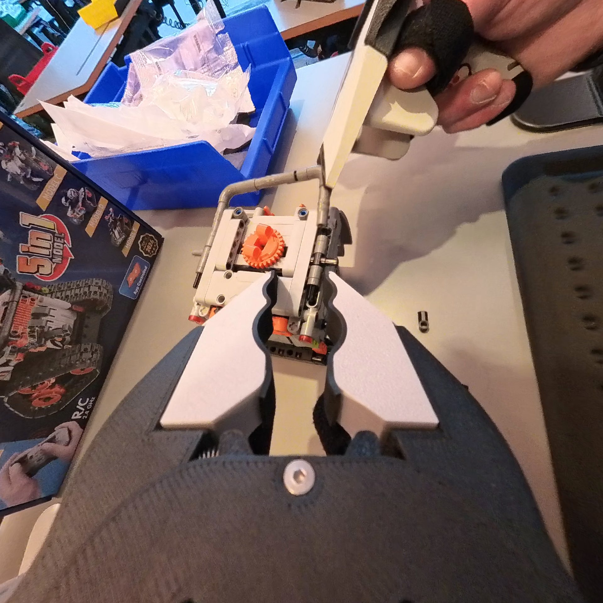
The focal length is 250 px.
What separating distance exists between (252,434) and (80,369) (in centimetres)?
20.8

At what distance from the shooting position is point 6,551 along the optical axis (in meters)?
0.26

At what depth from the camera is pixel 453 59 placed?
13.5 cm

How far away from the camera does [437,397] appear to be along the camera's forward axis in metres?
0.07

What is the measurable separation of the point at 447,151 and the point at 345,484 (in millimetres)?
326

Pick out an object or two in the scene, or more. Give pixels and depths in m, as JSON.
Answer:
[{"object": "orange gear", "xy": [263, 245], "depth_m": 0.168}]

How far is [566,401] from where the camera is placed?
16.0 centimetres

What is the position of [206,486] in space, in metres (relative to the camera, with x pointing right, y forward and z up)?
(-0.018, 0.048, -0.035)

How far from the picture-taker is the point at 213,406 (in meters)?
0.07

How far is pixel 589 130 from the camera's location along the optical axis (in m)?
0.23

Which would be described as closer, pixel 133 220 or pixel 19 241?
pixel 19 241

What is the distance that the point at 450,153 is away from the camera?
265mm

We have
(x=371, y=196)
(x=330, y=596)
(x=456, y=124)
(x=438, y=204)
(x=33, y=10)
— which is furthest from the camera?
(x=33, y=10)

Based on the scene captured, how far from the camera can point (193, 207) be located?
36.0 cm

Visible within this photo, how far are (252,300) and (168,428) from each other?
57mm

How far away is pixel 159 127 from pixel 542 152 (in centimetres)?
38.3

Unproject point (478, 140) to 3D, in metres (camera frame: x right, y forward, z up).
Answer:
(0.182, 0.260, 0.166)

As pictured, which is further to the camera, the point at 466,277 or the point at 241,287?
the point at 466,277
